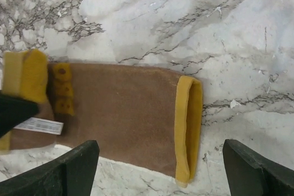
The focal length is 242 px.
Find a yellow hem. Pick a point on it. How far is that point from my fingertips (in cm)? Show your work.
Where the fingertips would meet: pixel (160, 144), depth ≈ 14.9 cm
Yellow hem: pixel (187, 127), depth ≈ 25.4 cm
Forward = object depth − fingertip depth = 25.4 − 14.9 = 10.5 cm
Right of the fingertips ≈ 2.3 cm
Down from the fingertips ≈ -0.5 cm
Distance = √(forward² + right² + down²) = √(10.5² + 2.3² + (-0.5)²) = 10.8 cm
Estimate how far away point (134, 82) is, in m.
0.28
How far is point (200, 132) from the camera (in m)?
0.26
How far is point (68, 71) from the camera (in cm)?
33.3
